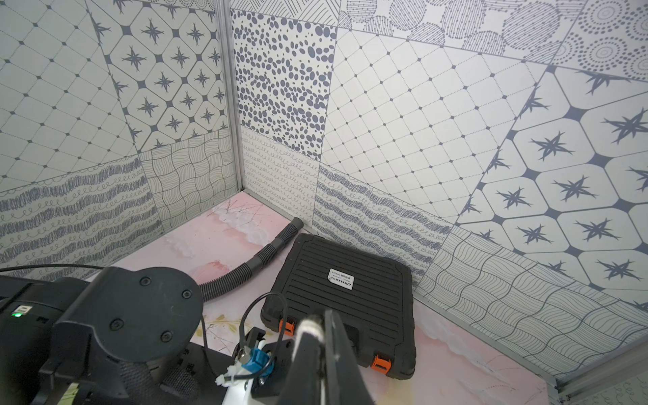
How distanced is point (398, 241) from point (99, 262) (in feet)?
2.979

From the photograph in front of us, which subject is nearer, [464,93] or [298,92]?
[464,93]

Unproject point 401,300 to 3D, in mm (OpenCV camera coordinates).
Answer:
(212, 254, 600)

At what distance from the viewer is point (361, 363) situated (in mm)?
520

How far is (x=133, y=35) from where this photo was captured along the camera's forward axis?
1.793 feet

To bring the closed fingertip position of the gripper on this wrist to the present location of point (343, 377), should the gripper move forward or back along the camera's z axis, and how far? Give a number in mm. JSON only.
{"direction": "back", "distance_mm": 33}

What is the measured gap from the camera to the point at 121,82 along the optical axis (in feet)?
1.844

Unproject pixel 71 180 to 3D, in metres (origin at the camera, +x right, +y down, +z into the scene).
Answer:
(-0.612, -0.039, 0.555)

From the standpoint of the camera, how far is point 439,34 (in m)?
0.438

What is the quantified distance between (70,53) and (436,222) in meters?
0.909

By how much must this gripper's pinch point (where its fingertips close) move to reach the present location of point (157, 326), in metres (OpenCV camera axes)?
(-0.104, 0.025, 0.048)

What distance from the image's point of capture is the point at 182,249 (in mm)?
727

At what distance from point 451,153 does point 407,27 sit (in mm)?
263

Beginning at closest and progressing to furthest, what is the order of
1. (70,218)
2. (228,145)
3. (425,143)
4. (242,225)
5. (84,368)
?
(84,368), (425,143), (70,218), (242,225), (228,145)

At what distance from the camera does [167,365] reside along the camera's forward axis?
152 millimetres

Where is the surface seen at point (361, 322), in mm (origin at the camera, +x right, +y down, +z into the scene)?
(98, 279, 543)

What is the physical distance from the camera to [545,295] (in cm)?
52.4

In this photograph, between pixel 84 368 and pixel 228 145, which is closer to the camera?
pixel 84 368

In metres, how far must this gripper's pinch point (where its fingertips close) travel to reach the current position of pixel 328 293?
0.526

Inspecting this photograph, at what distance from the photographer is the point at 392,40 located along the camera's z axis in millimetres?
487

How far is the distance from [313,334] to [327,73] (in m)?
0.626

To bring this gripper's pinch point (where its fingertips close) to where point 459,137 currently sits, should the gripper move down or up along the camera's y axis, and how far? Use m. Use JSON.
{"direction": "up", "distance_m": 0.172}

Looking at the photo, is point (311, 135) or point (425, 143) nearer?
point (425, 143)

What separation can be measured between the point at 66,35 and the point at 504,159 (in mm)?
923

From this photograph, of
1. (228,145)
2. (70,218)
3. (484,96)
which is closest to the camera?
(484,96)

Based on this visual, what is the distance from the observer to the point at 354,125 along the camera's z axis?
61.4cm

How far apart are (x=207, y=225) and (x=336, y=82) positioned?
2.062 ft
